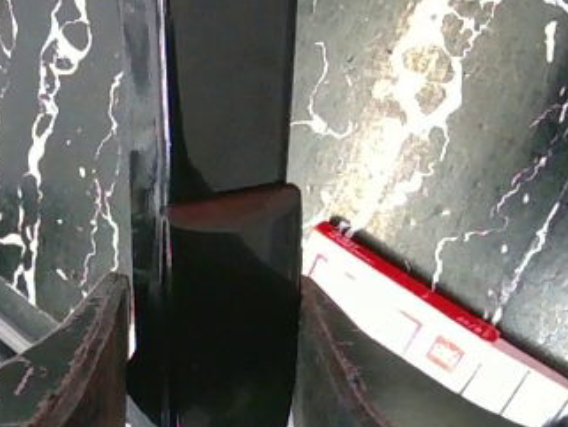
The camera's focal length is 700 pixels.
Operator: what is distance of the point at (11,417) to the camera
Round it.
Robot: 7 centimeters
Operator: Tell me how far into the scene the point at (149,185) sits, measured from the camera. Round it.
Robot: 12 centimeters
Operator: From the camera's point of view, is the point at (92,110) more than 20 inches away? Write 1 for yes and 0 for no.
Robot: 0
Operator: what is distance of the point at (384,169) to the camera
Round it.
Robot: 23 centimeters
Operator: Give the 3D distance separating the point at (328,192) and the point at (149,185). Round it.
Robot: 13 centimeters
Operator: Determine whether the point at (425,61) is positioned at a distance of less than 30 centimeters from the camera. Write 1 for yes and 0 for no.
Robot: 1
